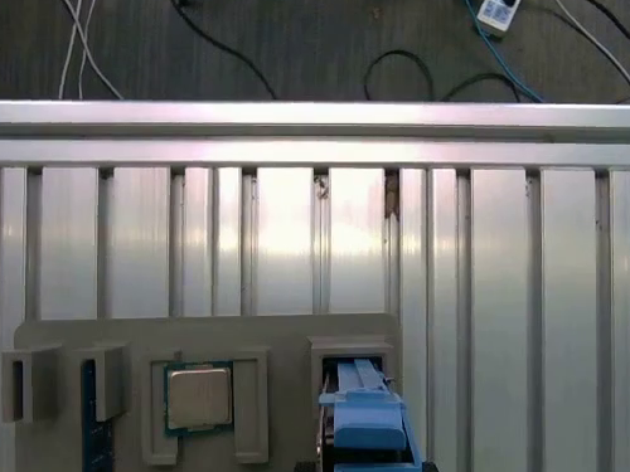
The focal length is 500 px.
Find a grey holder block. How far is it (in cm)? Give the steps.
Location: (27, 370)
Edges: (30, 349), (30, 422)
Size in pixels = 422 - 349 = 73 px
Physical size ≈ 3.6 cm
Depth = focal length * physical size / size in pixels = 500 * 3.6 / 73 = 24.7 cm
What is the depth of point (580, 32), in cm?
115.3
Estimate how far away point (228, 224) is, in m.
0.279
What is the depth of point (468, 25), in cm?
114.1
